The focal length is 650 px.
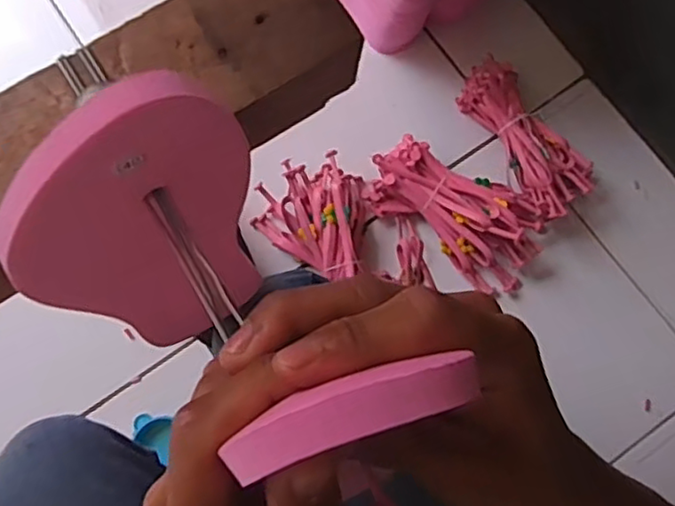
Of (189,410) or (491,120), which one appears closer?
(189,410)

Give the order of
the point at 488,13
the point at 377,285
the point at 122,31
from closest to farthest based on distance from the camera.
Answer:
the point at 377,285 < the point at 122,31 < the point at 488,13

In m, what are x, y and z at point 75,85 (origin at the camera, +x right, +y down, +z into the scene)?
(-0.097, -0.062, 0.241)

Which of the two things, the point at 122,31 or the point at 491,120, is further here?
the point at 491,120

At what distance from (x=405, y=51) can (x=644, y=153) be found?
33.4cm

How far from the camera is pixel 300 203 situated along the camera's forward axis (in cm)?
77.0

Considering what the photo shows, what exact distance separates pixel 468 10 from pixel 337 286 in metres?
0.731

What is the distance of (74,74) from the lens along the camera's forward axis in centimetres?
24.2

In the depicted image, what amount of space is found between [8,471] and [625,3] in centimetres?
75.7

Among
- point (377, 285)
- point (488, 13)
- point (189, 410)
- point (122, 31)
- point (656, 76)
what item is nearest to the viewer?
point (189, 410)

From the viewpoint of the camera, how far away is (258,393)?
0.594 feet

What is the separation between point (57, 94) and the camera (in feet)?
0.787

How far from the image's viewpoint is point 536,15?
863 mm

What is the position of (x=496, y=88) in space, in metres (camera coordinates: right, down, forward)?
(0.193, -0.201, 0.794)

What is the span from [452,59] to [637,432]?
1.692ft

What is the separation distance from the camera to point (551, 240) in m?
0.815

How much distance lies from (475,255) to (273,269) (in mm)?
247

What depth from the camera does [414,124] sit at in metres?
0.848

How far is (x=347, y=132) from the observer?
0.843m

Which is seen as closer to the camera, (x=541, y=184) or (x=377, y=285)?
(x=377, y=285)

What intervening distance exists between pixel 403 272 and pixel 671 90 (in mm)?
373

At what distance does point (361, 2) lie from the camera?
0.818 meters

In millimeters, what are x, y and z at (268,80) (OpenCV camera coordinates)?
(-26, -65, 245)
